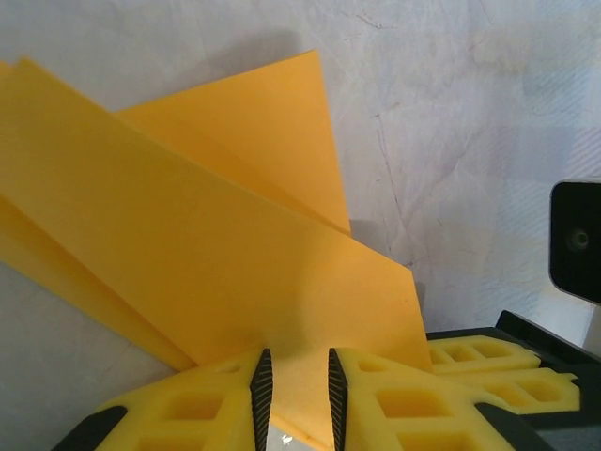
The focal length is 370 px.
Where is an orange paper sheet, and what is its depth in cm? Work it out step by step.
Location: (228, 272)
Endpoints: (159, 329), (238, 186)
Span in pixels = √((238 - 159)² + (329 - 186)²) = 163 px
Real span ≈ 3.2 cm
Distance from the camera = focal length × real span / span in pixels = 370 × 3.2 / 163 = 7.3 cm
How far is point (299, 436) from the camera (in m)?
0.104
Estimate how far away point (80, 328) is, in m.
0.064
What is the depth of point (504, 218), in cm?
19.8
